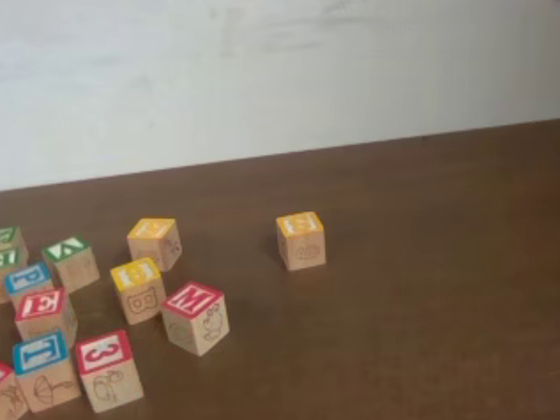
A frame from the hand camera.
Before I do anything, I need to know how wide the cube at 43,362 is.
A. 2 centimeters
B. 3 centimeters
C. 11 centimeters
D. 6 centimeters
B.
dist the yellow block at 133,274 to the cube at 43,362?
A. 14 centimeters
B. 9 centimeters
B.
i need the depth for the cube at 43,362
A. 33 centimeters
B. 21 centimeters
A.
